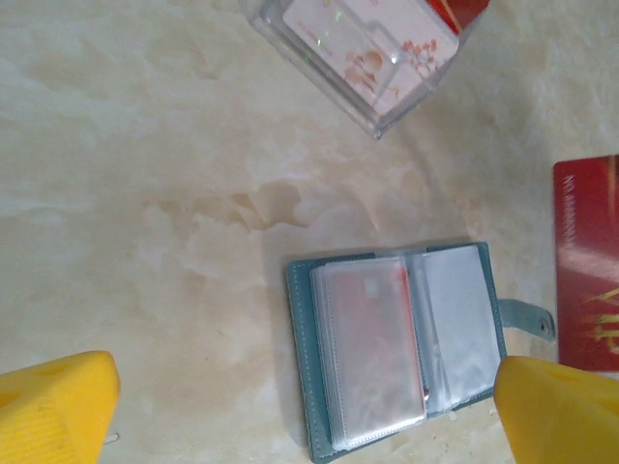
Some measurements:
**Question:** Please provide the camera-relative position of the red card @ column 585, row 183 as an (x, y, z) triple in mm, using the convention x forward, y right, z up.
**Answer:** (140, 105, 19)

